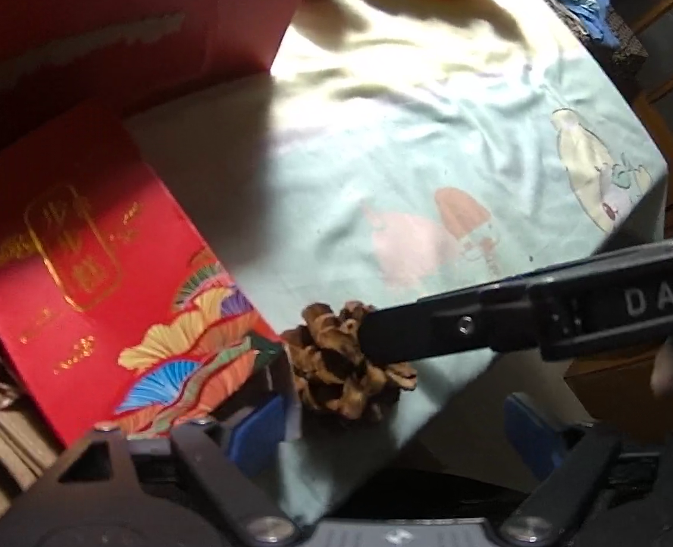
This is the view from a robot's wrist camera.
1. At what distance from the camera does the spot at (59, 230) appear? (in cm) No need to be exact.
about 14 centimetres
2. Which is at a greater distance from the camera, the spot at (115, 399) or the spot at (153, 72)?
the spot at (153, 72)
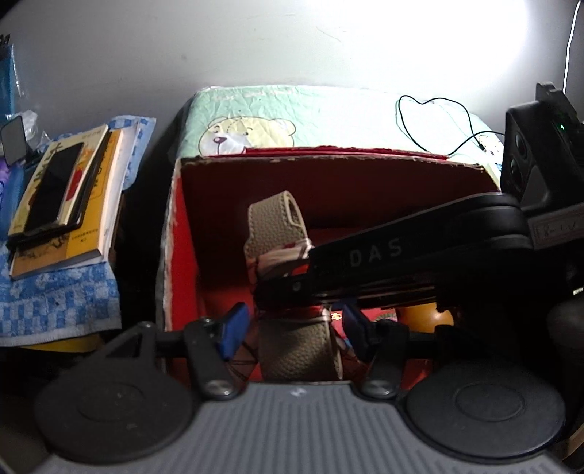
3. At what distance from the camera does the spot at (162, 154) appear? (in cm) No need to be exact.
about 55 centimetres
4. Which is at a greater distance from the camera, the spot at (178, 125) or the spot at (99, 220)?
the spot at (178, 125)
